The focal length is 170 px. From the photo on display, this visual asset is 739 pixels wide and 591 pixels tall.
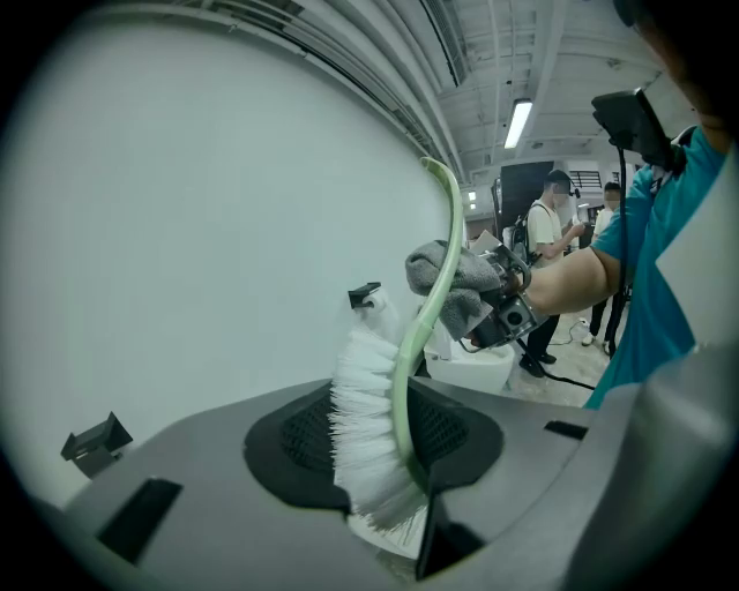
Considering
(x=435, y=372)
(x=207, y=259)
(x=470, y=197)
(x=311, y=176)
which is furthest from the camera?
(x=470, y=197)

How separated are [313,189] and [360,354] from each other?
2.695 feet

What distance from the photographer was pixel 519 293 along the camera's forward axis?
6.95 inches

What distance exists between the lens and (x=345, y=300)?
2.810 ft

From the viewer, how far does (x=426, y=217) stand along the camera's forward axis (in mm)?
2020

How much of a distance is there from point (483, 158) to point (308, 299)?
4.21m

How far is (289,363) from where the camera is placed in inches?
23.49

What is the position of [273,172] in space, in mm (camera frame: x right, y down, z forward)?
(-367, -465, 537)

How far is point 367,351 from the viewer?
0.323ft

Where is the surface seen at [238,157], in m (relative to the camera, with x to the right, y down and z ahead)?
(-0.450, -0.471, 0.423)

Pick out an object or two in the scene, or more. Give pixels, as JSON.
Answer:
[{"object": "handle", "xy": [447, 266]}]

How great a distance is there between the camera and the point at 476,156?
8.607 ft

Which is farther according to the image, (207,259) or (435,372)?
(435,372)

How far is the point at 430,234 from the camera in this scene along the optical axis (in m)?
2.08

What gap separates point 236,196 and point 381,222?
0.89 metres

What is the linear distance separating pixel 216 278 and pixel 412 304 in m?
1.41

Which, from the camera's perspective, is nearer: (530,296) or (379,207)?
(530,296)

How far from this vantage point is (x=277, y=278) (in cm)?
57.7
